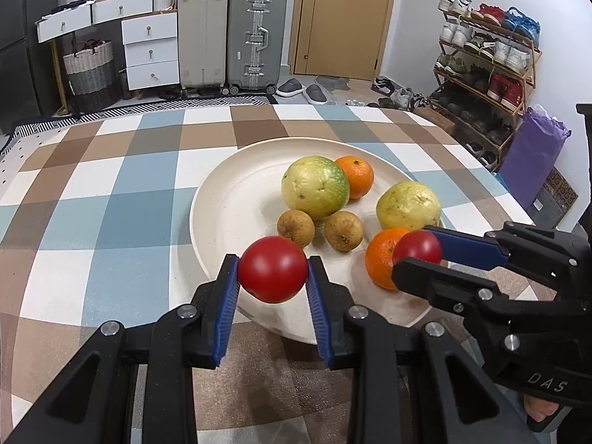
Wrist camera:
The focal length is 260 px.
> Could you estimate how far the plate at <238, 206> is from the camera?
The plate at <238, 206> appears at a camera distance of 20.6 cm.
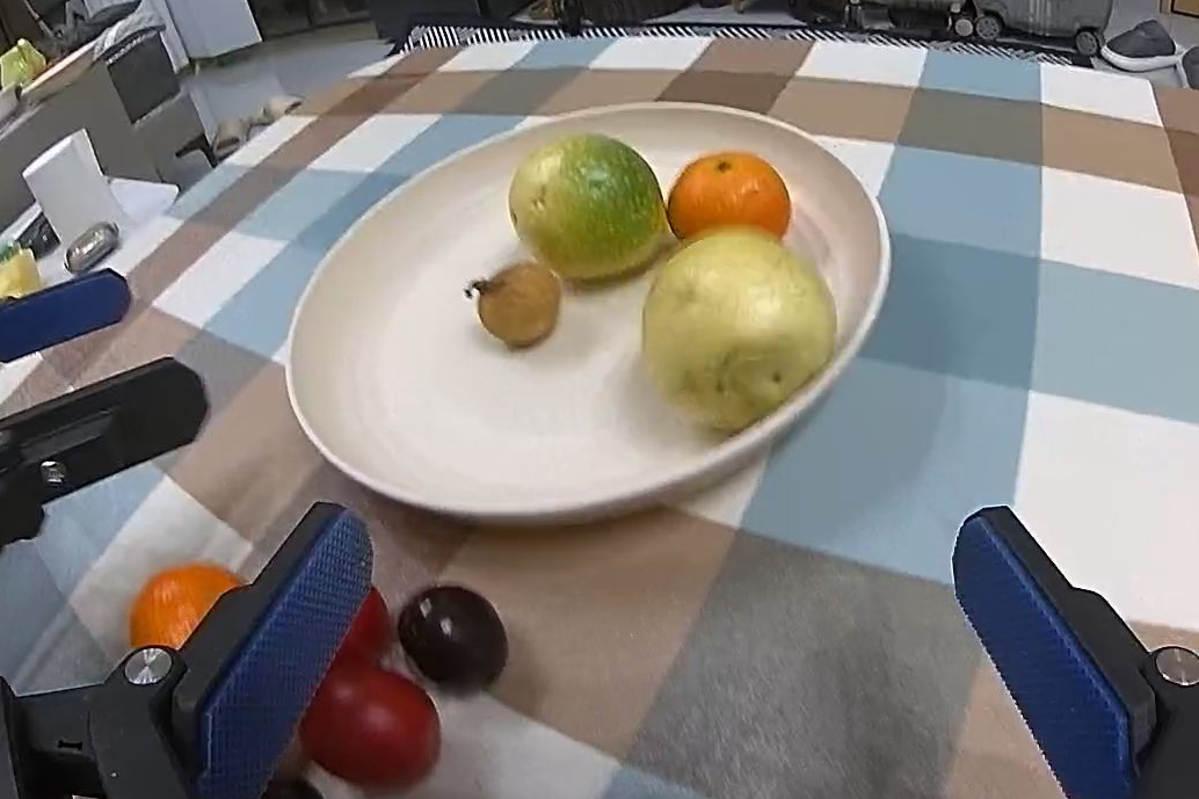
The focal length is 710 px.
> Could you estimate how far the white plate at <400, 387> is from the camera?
The white plate at <400, 387> appears at a camera distance of 22.4 cm.
